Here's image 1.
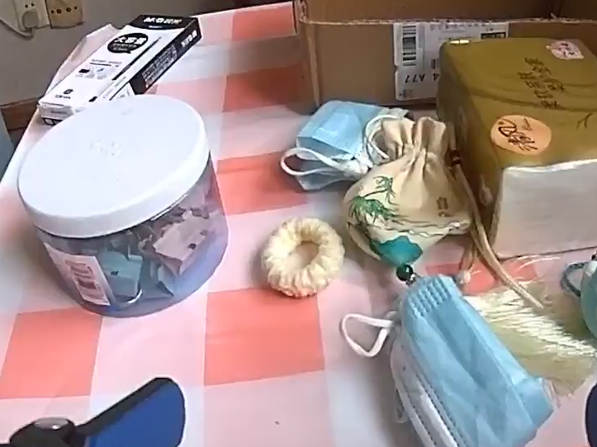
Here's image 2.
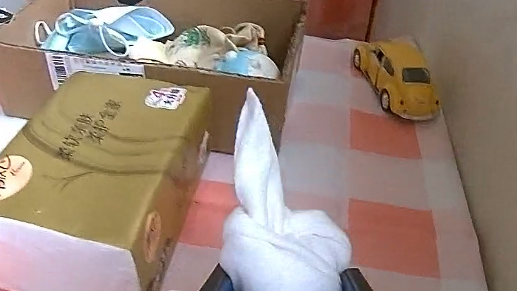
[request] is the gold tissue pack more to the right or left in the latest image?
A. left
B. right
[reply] A
